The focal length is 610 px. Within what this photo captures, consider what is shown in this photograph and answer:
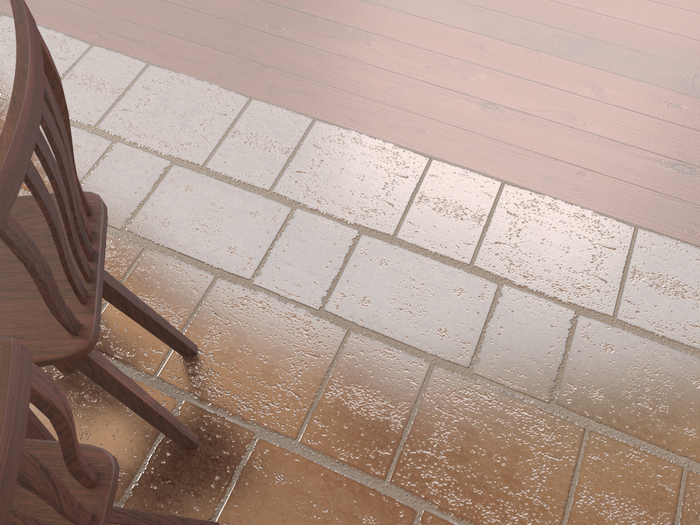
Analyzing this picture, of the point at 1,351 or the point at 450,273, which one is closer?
the point at 1,351

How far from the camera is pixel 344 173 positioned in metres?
2.40

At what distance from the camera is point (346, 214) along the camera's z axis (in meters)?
2.30

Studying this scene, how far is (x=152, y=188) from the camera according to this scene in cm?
237

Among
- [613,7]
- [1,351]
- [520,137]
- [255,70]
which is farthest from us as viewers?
[613,7]

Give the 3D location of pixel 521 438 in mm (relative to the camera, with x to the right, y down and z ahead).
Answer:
(534, 549, 1892)

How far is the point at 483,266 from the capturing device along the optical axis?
2.20 meters

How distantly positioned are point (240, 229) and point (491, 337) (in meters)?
0.99

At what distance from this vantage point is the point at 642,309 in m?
2.11

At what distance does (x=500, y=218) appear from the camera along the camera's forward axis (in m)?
2.30

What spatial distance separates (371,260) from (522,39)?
1.37m

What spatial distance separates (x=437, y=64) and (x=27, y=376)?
7.87ft

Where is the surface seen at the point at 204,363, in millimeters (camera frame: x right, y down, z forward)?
(-482, 335, 2012)

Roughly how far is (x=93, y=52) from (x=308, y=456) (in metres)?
2.06

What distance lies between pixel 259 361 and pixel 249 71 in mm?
1361

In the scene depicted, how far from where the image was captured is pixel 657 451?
1873 millimetres

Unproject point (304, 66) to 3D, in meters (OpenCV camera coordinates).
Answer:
(-0.20, -0.87, 2.70)

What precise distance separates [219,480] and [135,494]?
0.25 m

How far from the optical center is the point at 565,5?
2.90 metres

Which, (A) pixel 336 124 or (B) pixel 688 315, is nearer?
(B) pixel 688 315

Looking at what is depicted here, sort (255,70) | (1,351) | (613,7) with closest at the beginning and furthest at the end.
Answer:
(1,351), (255,70), (613,7)

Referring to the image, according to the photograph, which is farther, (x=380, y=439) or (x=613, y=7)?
(x=613, y=7)

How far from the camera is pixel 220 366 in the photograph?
2.01 metres
